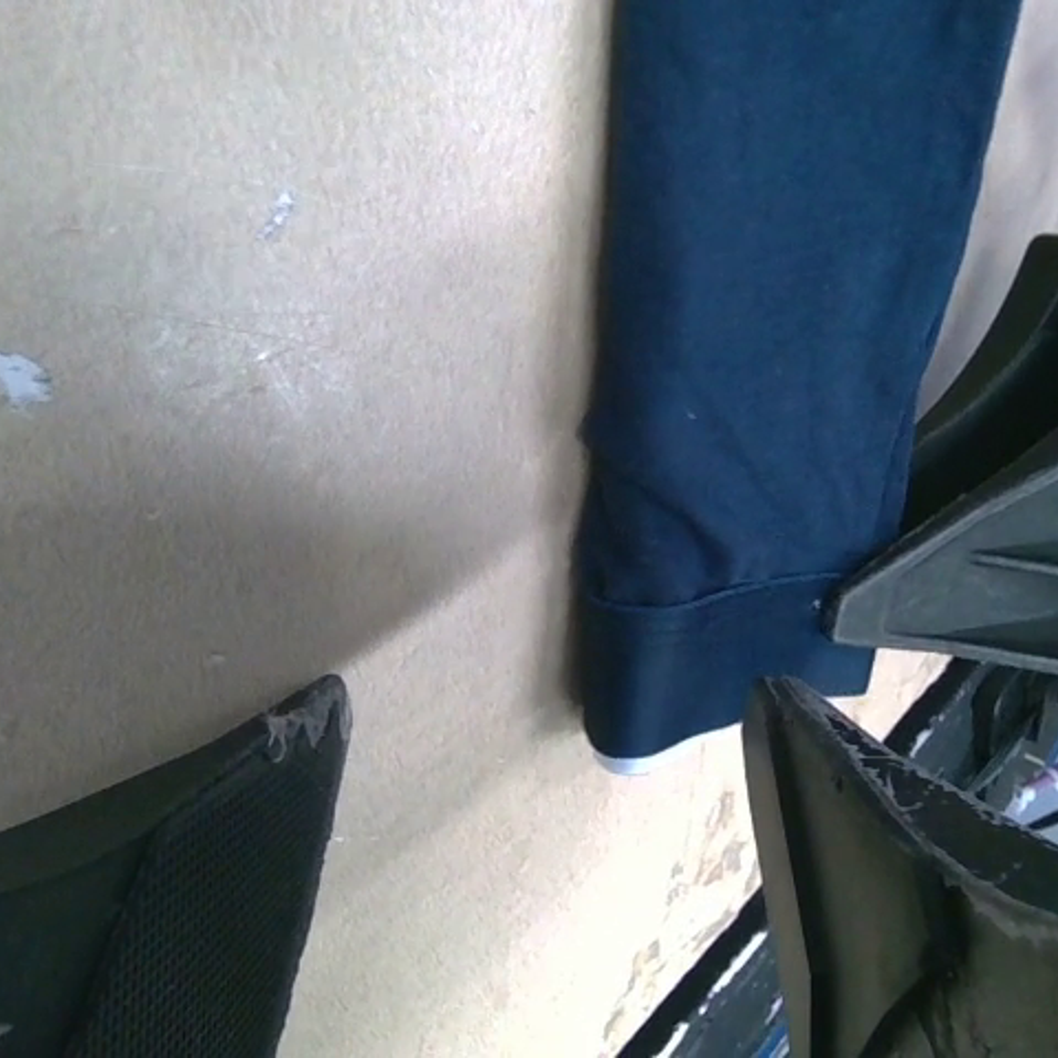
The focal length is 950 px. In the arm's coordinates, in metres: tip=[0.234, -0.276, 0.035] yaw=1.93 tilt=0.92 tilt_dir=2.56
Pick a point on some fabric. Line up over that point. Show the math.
Fabric: at (803, 109)
Spot straight below the gripper: (451, 642)
Error right in the image ≈ 0.064 m
Error up in the image ≈ 0.089 m
Image right, in the arm's axes = (cos(yaw), sin(yaw)) = (cos(1.93), sin(1.93)) = (-0.352, 0.936)
Image up, in the arm's axes = (-sin(yaw), cos(yaw)) = (-0.936, -0.352)
Move = error right · image right + error up · image up = 0.064 · (-0.352, 0.936) + 0.089 · (-0.936, -0.352) = (-0.106, 0.029) m
Goal = tip + move = (0.234, -0.276) + (-0.106, 0.029) = (0.128, -0.247) m
Length of the move = √((-0.106)² + 0.029²) = 0.110 m
Already lined up (within 0.02 m)? 0.110 ≥ 0.02, so no
